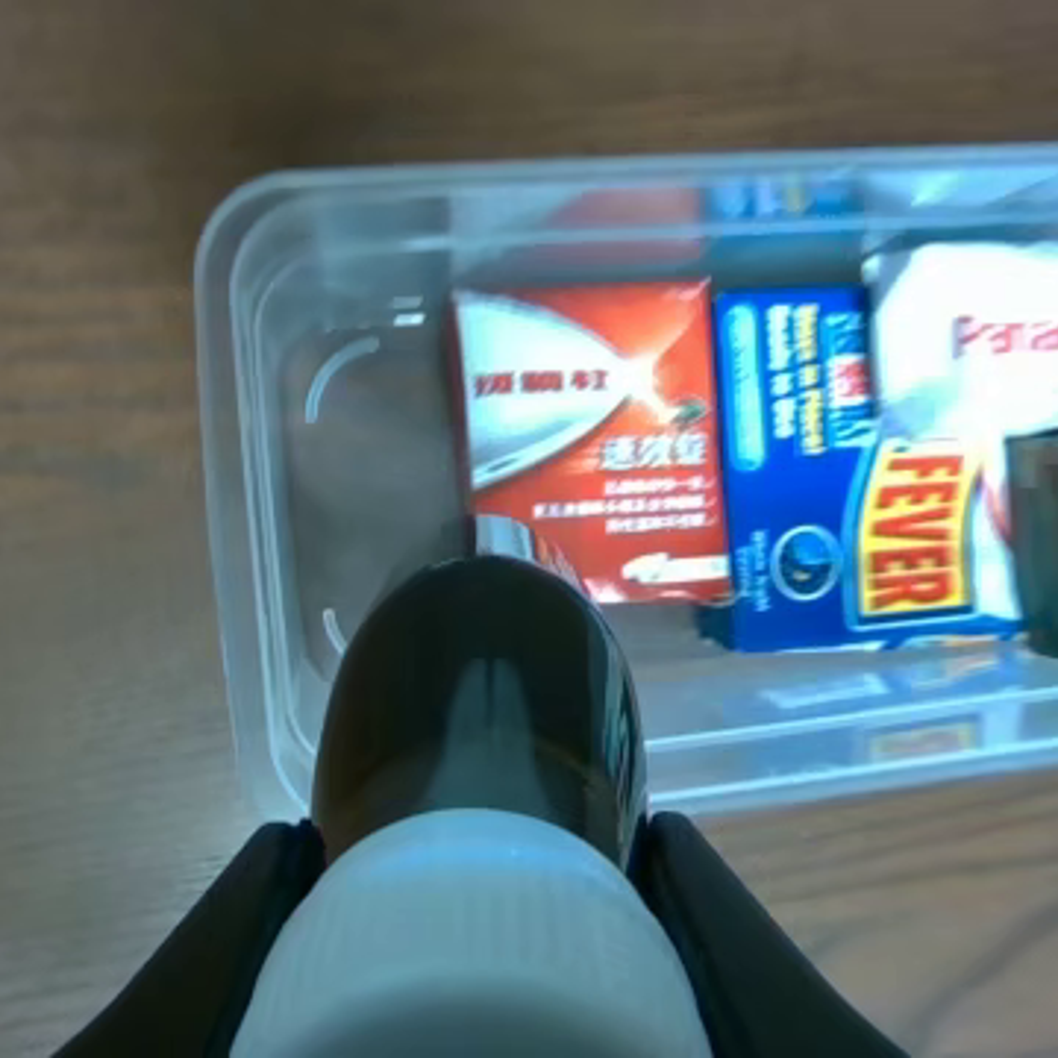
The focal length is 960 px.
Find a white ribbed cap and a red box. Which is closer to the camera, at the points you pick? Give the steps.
White ribbed cap: pixel (471, 941), depth ≈ 6.2 cm
Red box: pixel (589, 357), depth ≈ 25.2 cm
Depths: 6.2 < 25.2
Closer to the camera: white ribbed cap
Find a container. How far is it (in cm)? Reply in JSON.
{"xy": [339, 251], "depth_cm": 27.8}
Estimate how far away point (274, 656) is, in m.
0.278
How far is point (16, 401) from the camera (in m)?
0.266
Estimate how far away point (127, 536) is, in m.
0.271
